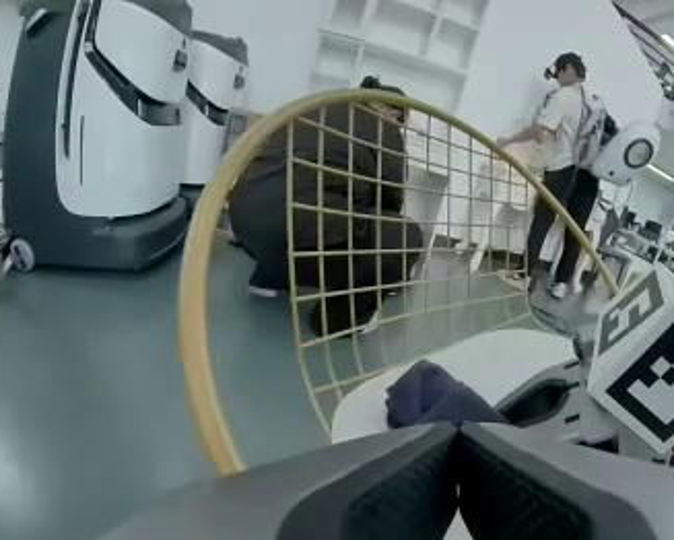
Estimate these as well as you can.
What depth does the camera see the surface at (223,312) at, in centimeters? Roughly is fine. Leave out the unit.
124
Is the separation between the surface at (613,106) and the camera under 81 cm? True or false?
false
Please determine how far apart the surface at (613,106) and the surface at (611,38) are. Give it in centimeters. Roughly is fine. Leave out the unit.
60
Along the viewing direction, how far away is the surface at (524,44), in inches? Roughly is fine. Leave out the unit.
65
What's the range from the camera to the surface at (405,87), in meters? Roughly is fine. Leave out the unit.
1.93
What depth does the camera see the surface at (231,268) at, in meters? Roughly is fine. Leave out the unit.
1.53
